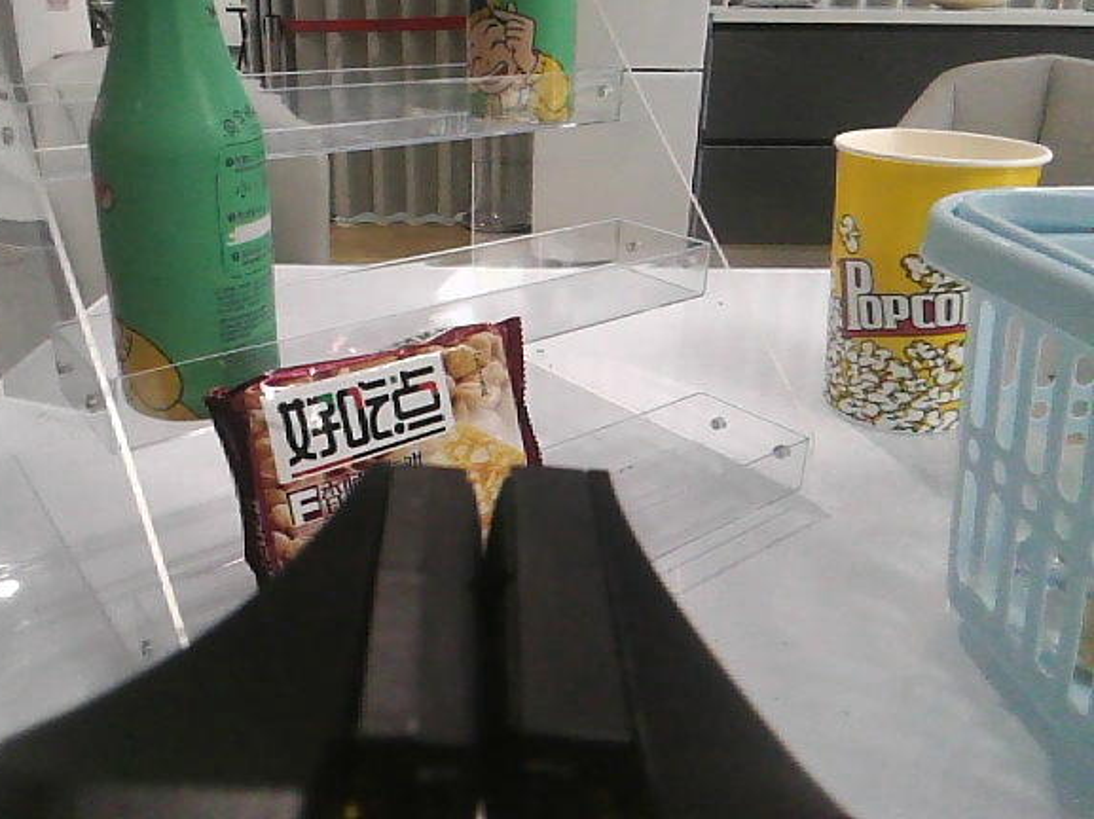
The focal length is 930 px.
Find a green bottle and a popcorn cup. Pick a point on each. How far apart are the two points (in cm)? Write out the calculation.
Green bottle: at (179, 192), depth ≈ 35.1 cm
Popcorn cup: at (912, 279), depth ≈ 55.9 cm
Difference in the image plane ≈ 37.1 cm
Depth difference = 55.9 − 35.1 = 20.8 cm
Total distance = √(difference in the image plane² + depth difference²) = √(37.1² + 20.8²) = 42.5 cm
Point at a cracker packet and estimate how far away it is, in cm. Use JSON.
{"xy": [389, 442], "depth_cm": 37.5}
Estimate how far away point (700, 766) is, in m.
0.067
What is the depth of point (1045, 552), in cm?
34.2
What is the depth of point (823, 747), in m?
0.353
